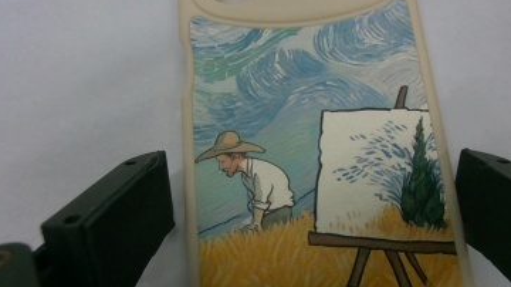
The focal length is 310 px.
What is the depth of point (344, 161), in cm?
9.3
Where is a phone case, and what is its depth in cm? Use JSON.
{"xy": [325, 228], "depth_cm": 8.9}
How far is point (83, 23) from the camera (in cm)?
11.6
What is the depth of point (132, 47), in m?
0.114
